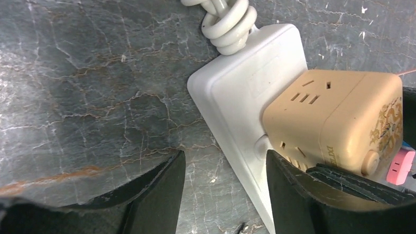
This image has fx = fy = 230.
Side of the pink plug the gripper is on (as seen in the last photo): left
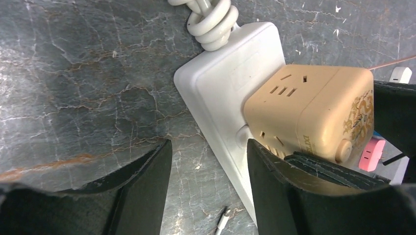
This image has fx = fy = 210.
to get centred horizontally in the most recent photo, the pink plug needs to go left.
